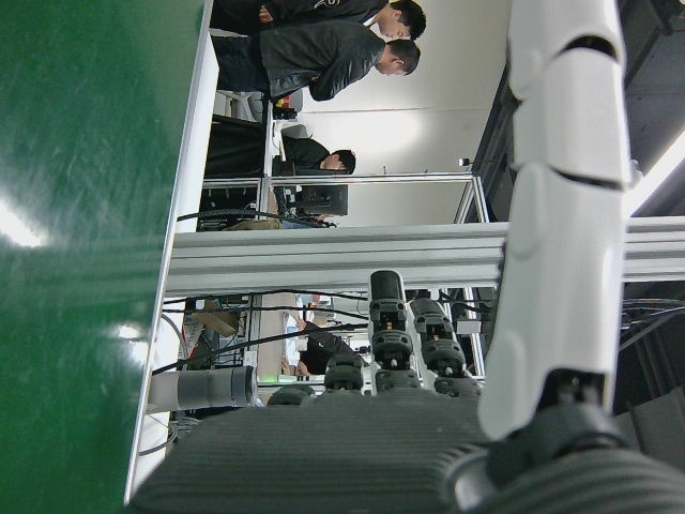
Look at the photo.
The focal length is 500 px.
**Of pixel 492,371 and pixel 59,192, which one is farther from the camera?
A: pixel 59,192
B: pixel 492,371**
A

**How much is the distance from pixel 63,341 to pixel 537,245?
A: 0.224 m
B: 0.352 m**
A

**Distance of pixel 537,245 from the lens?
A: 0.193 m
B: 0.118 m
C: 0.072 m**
C

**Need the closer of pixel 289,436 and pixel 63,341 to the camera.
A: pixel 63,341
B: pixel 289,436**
B

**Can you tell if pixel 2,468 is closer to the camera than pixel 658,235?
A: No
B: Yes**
B

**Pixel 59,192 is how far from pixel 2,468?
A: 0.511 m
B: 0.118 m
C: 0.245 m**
B

